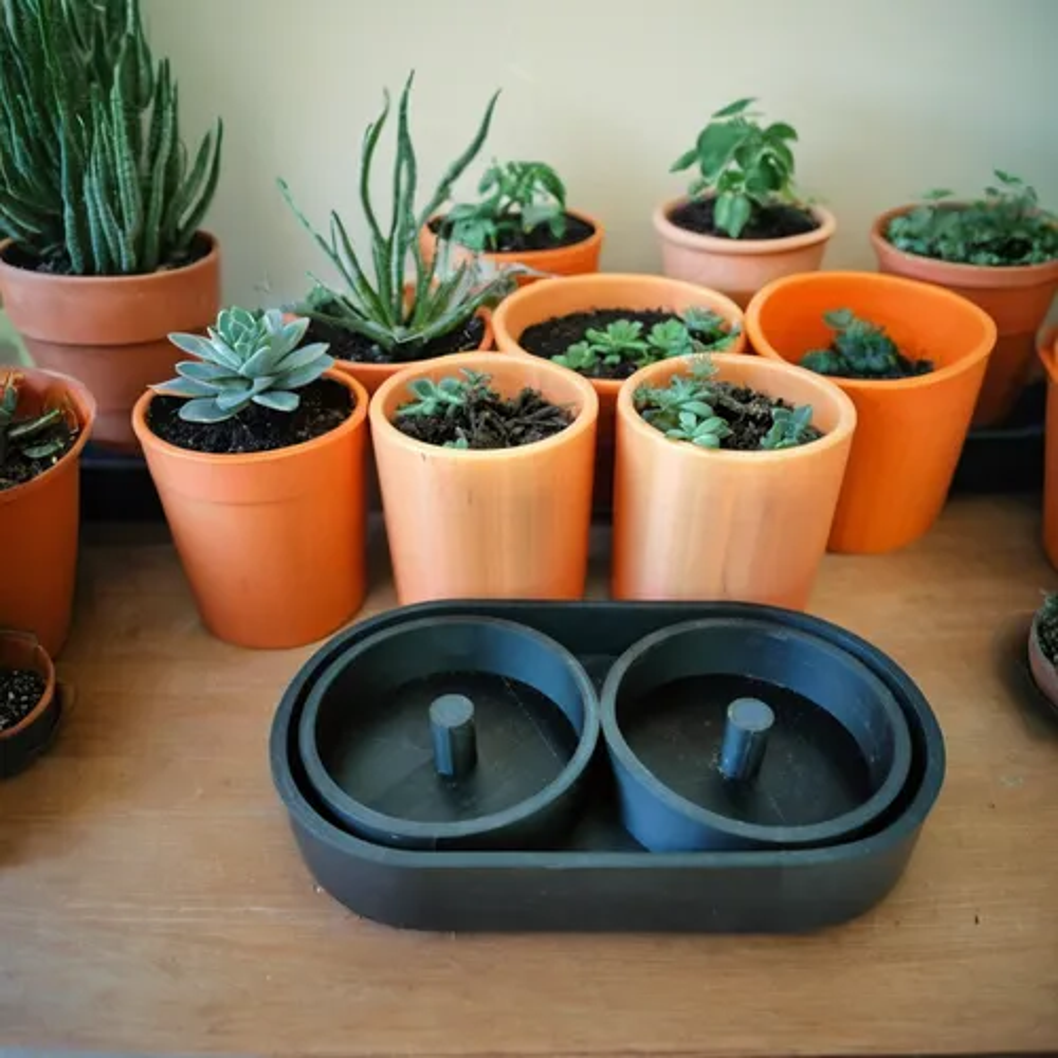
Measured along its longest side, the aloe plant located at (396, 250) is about 5 in.
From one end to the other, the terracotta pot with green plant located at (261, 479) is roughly 5 in.
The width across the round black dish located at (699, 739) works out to 5 in.
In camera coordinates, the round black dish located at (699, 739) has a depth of 23 in.
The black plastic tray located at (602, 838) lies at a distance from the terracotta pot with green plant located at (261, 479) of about 8 in.
